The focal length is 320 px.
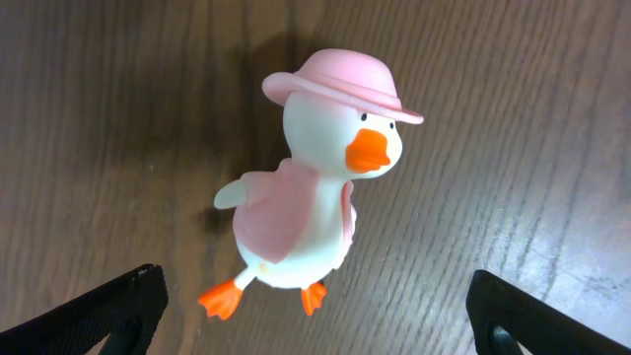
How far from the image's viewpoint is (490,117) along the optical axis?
160mm

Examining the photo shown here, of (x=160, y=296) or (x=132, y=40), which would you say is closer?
(x=160, y=296)

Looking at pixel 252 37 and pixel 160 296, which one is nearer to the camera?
pixel 160 296

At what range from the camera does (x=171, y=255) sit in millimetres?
185

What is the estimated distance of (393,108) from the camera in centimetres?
12.1

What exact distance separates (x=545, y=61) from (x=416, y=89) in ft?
0.21

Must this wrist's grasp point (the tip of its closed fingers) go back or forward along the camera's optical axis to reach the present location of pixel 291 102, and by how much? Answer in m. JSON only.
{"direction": "forward", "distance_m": 0.029}

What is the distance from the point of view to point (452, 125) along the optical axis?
16.2 cm

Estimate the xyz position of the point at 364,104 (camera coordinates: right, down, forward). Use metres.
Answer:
(0.018, -0.026, 0.113)

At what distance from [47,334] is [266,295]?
0.13m

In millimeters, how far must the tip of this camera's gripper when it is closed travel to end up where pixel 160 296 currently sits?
45

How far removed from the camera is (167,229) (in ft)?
0.60

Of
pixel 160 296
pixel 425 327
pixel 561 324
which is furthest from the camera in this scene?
pixel 425 327

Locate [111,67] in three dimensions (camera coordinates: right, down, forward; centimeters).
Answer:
(-11.0, -5.9, 17.3)

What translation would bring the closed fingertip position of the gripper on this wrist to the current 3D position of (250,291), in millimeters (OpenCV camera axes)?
(-35, 31, 89)

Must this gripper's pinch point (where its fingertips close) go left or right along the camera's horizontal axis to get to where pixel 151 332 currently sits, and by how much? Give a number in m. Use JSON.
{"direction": "left", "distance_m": 0.045}

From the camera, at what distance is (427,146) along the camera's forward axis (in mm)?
165

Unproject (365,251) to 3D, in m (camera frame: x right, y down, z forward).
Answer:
(0.029, 0.041, 0.175)

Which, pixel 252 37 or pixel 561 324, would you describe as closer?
pixel 561 324

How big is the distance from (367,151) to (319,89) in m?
0.03

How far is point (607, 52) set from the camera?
15.2 centimetres

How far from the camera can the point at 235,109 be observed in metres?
0.17

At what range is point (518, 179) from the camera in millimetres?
163

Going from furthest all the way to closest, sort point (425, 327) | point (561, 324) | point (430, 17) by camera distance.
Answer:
point (425, 327), point (430, 17), point (561, 324)

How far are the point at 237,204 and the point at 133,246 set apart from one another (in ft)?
0.32

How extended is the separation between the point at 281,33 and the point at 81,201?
0.15 m

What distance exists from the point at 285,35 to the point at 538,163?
0.475ft
